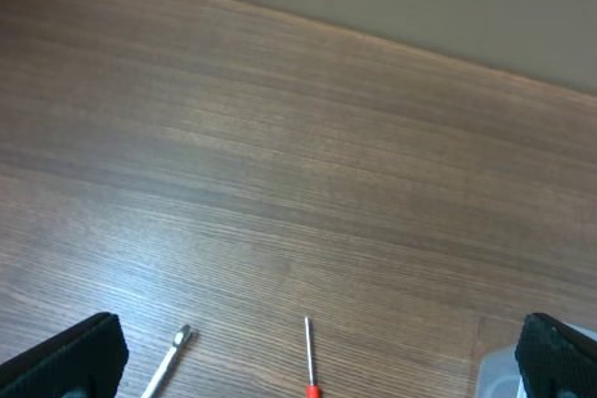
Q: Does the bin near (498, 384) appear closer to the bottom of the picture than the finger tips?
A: Yes.
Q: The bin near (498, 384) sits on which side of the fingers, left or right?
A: Right.
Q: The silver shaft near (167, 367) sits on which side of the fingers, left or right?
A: Left.
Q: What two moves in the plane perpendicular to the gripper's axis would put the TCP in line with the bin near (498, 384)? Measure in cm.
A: 13.4 cm right; 20.7 cm down.
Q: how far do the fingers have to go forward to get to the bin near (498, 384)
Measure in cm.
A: About 15.0 cm.
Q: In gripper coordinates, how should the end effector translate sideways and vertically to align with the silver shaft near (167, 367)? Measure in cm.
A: 11.7 cm left; 18.5 cm down.
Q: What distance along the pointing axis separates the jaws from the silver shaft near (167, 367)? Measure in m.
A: About 0.147 m.
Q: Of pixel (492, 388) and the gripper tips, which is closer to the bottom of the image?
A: Pixel (492, 388).
